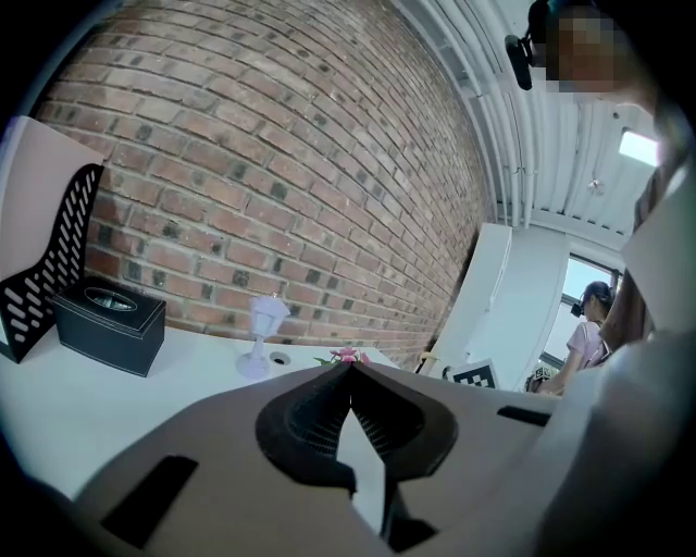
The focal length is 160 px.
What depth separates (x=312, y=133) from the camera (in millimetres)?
351

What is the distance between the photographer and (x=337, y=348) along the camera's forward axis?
61.2 centimetres

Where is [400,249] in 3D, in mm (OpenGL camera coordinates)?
(230, 124, -695)

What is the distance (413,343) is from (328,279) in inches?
36.44

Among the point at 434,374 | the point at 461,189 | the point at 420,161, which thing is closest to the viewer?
the point at 420,161

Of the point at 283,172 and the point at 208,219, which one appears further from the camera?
the point at 283,172

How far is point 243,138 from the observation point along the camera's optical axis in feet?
0.88

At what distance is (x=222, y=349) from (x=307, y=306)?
0.884ft

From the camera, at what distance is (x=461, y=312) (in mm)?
1166

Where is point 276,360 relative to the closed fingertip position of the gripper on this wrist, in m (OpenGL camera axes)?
(-0.200, -0.169, -0.284)

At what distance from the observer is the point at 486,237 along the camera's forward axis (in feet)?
3.77

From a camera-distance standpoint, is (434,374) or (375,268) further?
(434,374)

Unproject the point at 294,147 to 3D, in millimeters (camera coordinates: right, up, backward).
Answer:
(-138, 333, -342)

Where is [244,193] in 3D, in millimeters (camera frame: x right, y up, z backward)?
(-241, 197, -317)

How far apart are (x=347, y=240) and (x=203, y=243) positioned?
398 millimetres

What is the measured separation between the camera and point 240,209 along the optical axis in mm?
325

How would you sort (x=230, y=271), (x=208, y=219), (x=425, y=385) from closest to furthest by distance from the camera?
(x=425, y=385)
(x=208, y=219)
(x=230, y=271)

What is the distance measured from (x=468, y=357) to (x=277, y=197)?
1.52 m

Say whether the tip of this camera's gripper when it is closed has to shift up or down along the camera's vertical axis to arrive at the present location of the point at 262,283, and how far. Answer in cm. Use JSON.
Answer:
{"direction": "up", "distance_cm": 3.9}

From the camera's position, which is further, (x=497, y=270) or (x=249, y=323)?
(x=497, y=270)

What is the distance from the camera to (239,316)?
1.284 ft

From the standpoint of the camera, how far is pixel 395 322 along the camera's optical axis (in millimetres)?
850

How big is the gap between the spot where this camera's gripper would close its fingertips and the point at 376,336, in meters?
0.73

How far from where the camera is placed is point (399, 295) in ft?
2.61

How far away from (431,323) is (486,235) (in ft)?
2.99

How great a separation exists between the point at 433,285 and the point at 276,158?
105.4 cm

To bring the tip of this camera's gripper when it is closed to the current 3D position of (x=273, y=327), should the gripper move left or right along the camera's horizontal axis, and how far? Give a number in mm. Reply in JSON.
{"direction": "left", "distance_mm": 155}
